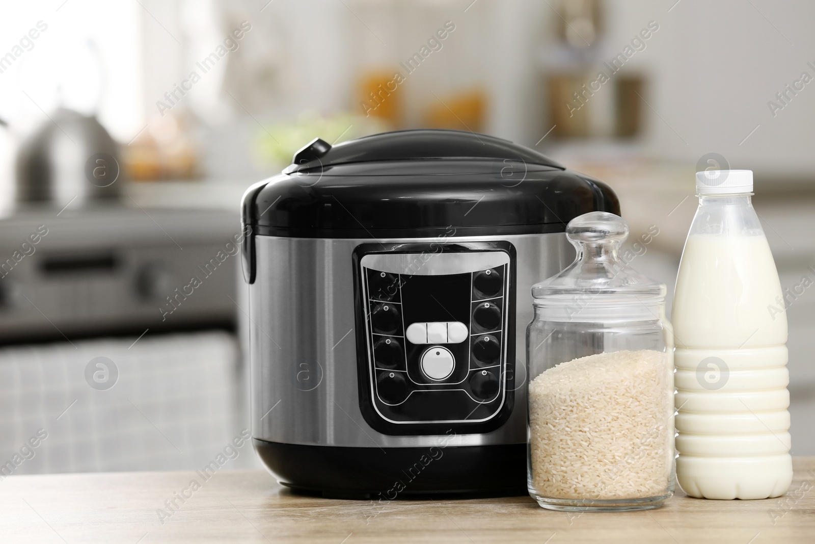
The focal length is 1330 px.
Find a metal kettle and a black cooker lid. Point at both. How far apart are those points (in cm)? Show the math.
Metal kettle: at (69, 162), depth ≈ 238.6 cm
Black cooker lid: at (422, 188), depth ≈ 96.8 cm
Offset across the image ≈ 63.3 cm
Depth offset = 238.6 - 96.8 = 141.8 cm
Straight-line distance = √(offset across the image² + depth offset²) = √(63.3² + 141.8²) = 155.3 cm
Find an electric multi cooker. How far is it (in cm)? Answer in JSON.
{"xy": [402, 309], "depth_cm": 97.1}
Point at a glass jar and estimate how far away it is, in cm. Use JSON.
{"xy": [600, 381], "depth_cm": 91.1}
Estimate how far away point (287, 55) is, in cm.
329.9
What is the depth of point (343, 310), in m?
0.980
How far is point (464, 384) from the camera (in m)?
0.974
